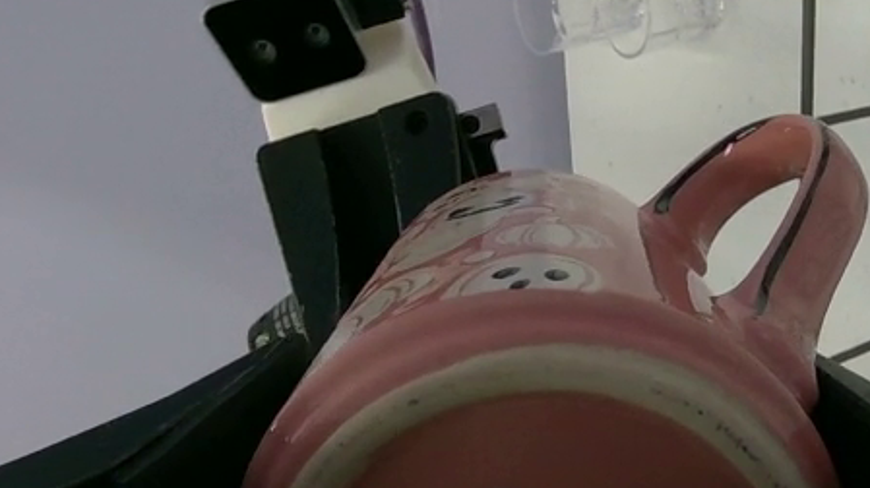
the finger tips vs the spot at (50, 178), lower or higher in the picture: Lower.
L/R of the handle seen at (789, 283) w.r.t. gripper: Right.
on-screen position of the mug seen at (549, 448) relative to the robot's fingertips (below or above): Below.
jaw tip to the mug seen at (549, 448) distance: 7 cm.
